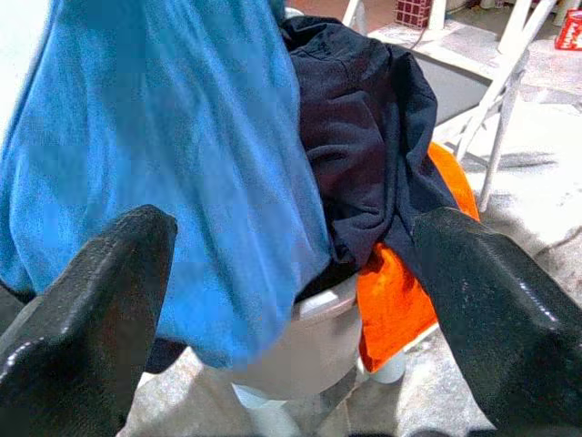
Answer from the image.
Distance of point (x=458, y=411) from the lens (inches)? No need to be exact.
I'd say 27 in.

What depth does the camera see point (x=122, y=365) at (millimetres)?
It's about 70 mm away.

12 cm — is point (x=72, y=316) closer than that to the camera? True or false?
True.

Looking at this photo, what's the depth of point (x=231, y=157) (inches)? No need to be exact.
8 in, roughly.

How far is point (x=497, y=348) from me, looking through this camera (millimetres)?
Approximately 68 mm.

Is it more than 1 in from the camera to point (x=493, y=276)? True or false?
True.

